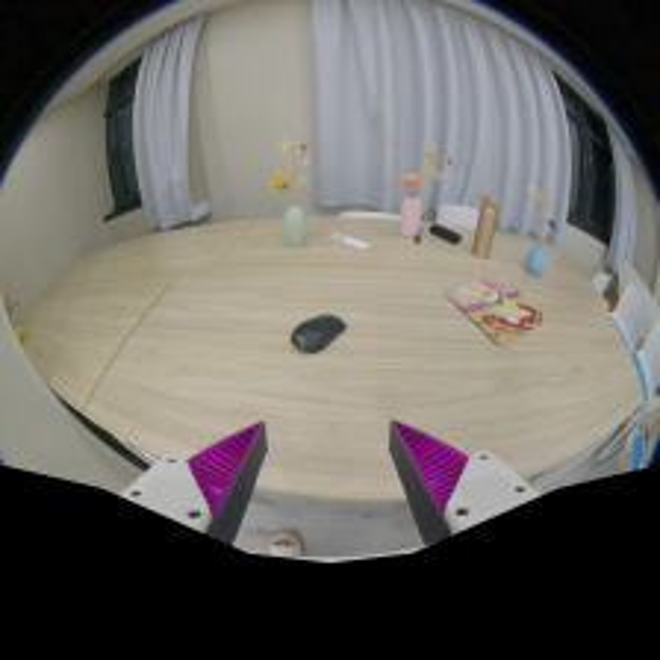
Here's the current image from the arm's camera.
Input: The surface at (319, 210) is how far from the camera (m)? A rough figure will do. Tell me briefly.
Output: 1.4 m from the camera.
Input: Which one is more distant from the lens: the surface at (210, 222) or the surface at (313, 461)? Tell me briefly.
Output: The surface at (210, 222) lies farther out.
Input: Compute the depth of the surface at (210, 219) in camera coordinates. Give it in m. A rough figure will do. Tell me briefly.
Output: Maybe 1.4 m.
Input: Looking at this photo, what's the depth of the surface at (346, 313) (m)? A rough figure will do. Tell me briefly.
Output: The surface at (346, 313) sits about 0.5 m away.
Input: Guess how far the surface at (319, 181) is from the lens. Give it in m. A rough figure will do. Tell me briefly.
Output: 1.2 m.
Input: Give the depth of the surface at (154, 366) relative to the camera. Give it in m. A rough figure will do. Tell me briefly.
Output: 0.4 m or so.
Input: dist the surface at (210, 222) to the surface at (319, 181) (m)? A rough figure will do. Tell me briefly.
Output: Roughly 0.8 m.
